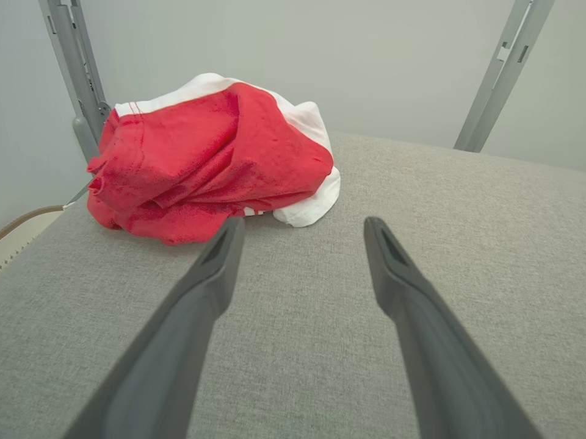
Compare point (333, 99) with point (206, 146): which one is closer to the camera? Format: JSON
Answer:
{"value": "point (206, 146)"}
I want to know how far point (533, 341) is from the camera. Measure in millimeters. Format: JSON
Answer:
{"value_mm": 220}
Estimate depth: point (160, 282). Measure in millimeters. Format: JSON
Answer:
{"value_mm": 239}
What's the distance from my viewpoint to the garment @ (203, 164)? Measure in millimeters. Format: JSON
Answer:
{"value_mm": 233}
What is the depth value of point (525, 66)? Measure in millimeters. Format: JSON
Answer:
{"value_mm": 635}
